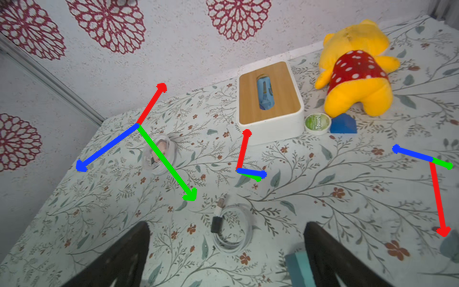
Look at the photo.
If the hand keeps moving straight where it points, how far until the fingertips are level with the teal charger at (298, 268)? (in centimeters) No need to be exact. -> 4 cm.
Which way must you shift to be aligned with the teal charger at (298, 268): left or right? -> Right.
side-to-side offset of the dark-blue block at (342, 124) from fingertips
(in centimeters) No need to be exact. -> Right 20 cm.
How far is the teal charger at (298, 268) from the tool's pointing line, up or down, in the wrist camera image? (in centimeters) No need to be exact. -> Down 12 cm.
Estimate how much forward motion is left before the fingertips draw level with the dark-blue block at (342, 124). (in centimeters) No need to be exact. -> 21 cm.
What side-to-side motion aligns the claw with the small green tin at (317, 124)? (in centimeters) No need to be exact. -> Right 17 cm.
